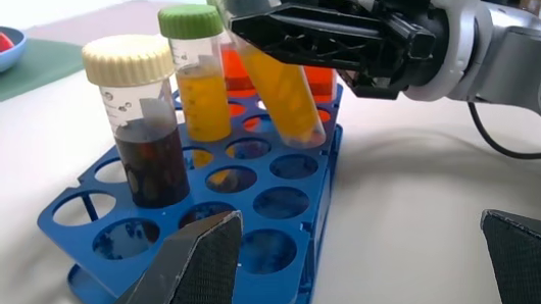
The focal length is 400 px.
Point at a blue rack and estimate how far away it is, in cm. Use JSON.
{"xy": [278, 184], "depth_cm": 22.6}
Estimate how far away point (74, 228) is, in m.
0.20
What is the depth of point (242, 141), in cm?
27.0
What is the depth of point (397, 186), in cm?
30.4
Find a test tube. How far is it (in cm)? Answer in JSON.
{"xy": [130, 66], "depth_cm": 16.8}
